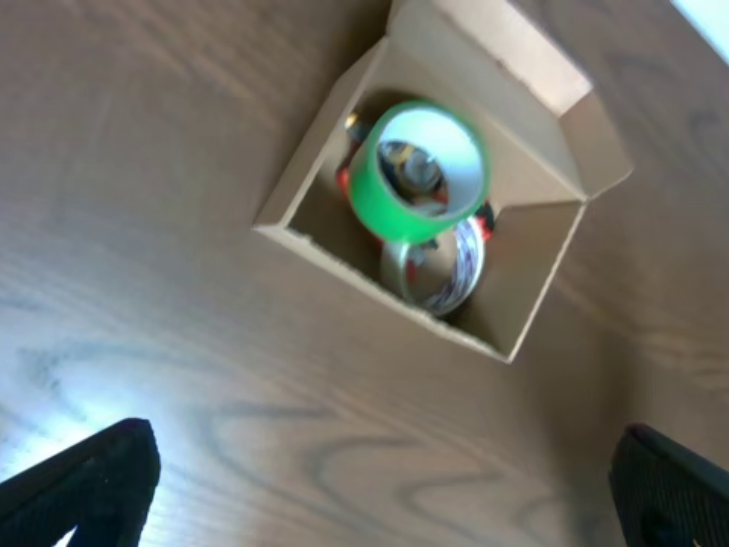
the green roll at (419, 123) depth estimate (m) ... 0.337
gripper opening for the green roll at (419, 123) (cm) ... 8.7
